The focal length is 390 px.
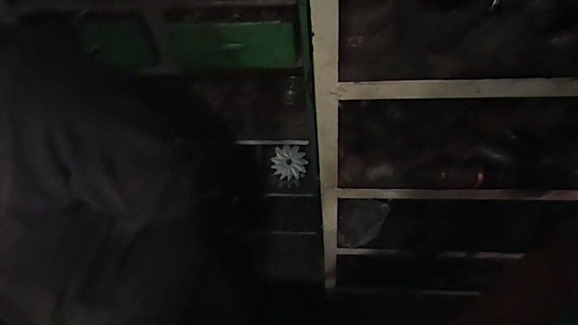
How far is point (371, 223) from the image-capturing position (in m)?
1.09

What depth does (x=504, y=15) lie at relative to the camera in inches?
26.26

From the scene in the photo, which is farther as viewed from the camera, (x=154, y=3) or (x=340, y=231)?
(x=340, y=231)

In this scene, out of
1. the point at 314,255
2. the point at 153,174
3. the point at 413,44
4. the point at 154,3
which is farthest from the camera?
the point at 314,255

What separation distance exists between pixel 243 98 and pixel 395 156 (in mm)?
460

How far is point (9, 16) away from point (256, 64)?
509mm

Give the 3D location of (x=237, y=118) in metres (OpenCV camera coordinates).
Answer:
(-0.153, -0.129, 1.162)

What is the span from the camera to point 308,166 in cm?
140.0

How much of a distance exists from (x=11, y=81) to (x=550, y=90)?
2.533ft

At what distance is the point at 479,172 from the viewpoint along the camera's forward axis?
2.988 feet

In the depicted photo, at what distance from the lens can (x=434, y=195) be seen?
0.94 meters

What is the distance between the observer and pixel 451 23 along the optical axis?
0.65 meters

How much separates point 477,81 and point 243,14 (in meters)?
0.48

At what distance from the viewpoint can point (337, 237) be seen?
1.13 metres

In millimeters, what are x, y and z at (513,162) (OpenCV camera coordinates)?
(530, -1, 930)

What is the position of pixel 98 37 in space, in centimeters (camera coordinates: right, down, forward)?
(-39.5, -26.0, 81.8)

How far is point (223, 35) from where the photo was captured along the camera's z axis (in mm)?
806

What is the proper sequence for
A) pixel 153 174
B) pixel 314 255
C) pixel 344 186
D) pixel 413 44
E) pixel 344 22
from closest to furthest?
pixel 153 174 < pixel 344 22 < pixel 413 44 < pixel 344 186 < pixel 314 255

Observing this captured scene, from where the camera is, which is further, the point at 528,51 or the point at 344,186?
the point at 344,186

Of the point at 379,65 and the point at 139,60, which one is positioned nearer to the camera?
the point at 379,65

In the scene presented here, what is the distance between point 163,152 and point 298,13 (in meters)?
0.46

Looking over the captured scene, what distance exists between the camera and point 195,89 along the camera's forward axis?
1.08 metres

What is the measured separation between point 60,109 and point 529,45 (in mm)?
695
